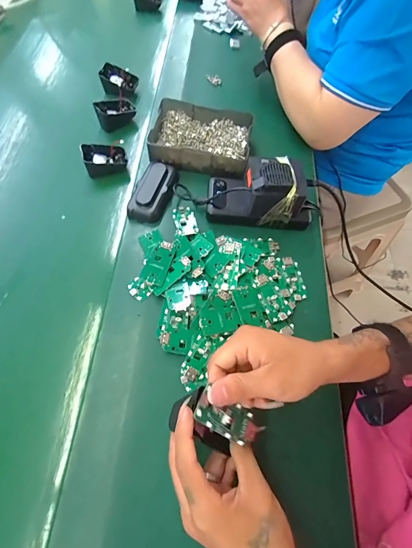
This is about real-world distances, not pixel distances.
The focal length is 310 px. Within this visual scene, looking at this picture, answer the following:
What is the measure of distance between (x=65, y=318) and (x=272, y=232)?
0.769m

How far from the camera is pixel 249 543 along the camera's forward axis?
23.0 cm

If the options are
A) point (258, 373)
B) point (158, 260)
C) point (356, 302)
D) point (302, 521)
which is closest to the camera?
point (258, 373)

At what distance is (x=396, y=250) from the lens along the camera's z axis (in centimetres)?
127.8

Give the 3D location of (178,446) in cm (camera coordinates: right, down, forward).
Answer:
(-2.2, 13.8, 24.5)

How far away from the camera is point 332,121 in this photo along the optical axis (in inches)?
19.37

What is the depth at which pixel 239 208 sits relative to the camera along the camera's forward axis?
0.446m

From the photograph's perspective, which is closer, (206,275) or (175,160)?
(206,275)

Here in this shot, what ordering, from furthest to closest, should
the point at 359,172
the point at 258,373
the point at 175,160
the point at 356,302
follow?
the point at 356,302 > the point at 359,172 > the point at 175,160 > the point at 258,373

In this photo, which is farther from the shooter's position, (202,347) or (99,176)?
(99,176)

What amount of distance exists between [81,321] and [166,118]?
0.703 metres

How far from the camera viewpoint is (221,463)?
0.956 ft

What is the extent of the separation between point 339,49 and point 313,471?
0.576 metres

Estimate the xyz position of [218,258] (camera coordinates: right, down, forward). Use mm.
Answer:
(16, -21, 413)

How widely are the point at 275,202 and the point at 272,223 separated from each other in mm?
45

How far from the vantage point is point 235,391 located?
0.850 ft

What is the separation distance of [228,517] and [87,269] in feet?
3.102

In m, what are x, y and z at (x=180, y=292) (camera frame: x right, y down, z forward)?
(-0.033, 0.024, 0.395)

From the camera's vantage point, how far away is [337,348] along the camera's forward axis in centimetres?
29.2

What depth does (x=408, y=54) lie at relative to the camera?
1.335 feet

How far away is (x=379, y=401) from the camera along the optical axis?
0.311 metres

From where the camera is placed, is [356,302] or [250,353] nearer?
[250,353]

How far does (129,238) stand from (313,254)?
0.275 metres
